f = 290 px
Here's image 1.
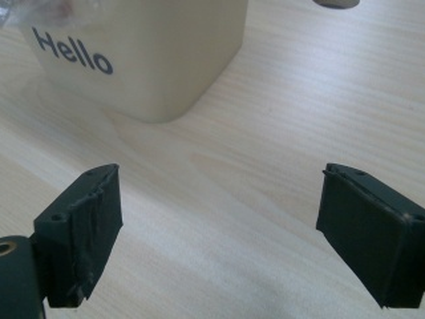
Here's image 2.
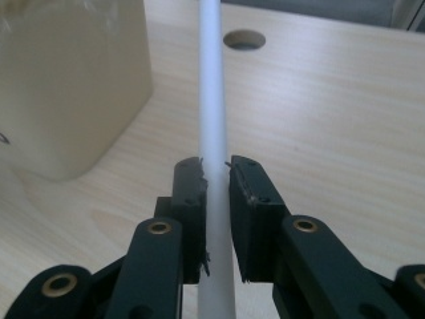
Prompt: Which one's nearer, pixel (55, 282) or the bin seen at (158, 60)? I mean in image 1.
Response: pixel (55, 282)

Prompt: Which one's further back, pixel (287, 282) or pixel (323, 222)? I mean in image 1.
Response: pixel (287, 282)

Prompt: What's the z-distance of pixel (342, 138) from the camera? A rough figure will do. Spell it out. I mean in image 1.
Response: twenty centimetres

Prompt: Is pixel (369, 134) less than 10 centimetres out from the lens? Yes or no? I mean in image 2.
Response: no

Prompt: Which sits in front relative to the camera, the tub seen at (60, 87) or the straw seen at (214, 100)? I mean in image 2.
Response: the straw

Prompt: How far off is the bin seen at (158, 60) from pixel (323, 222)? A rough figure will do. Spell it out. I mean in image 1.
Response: thirteen centimetres

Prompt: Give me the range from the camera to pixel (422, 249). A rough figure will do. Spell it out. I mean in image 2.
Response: nineteen centimetres

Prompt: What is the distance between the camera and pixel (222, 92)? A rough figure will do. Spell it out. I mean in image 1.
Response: twenty-three centimetres

